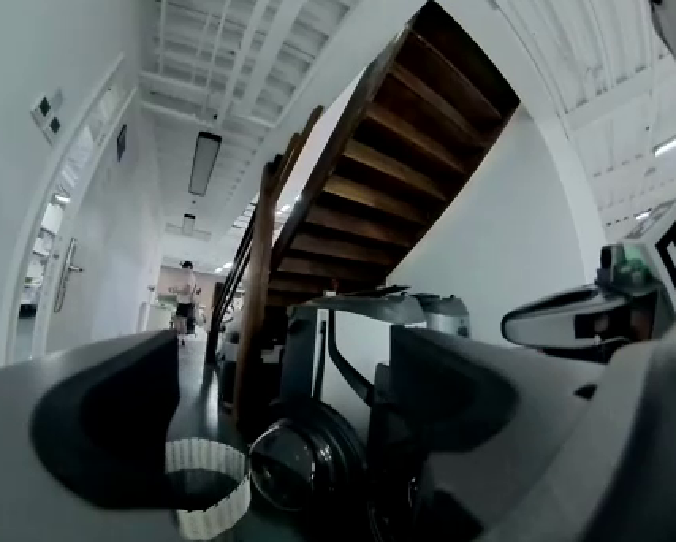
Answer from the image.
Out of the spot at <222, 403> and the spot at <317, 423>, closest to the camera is the spot at <317, 423>.
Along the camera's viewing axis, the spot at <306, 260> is 2.14 m out.
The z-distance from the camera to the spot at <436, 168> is 1.79 m.
